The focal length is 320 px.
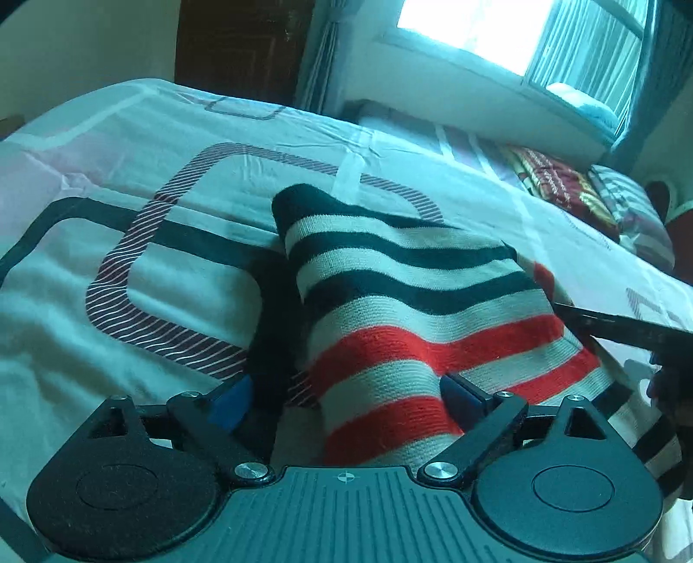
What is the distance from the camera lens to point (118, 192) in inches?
8.75

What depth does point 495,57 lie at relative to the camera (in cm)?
131.9

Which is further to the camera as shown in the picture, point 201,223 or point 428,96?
point 428,96

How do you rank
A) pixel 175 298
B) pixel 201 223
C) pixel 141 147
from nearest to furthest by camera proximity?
pixel 175 298, pixel 201 223, pixel 141 147

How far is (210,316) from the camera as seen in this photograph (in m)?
0.176

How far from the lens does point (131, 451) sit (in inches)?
2.39

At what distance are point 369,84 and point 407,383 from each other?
5.896ft

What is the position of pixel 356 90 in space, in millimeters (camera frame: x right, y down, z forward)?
(50, -1147, 1477)

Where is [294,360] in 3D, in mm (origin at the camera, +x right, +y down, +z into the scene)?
(-28, 32, 170)

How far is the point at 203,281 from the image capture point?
0.191 metres

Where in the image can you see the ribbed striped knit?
[424, 312]

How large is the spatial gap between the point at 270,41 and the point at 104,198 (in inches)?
67.73

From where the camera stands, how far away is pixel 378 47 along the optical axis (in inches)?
51.14

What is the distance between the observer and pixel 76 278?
16.2cm

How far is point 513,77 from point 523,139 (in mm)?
392

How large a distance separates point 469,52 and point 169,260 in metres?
1.868

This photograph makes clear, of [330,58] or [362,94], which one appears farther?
[362,94]

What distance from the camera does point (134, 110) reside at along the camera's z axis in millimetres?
311
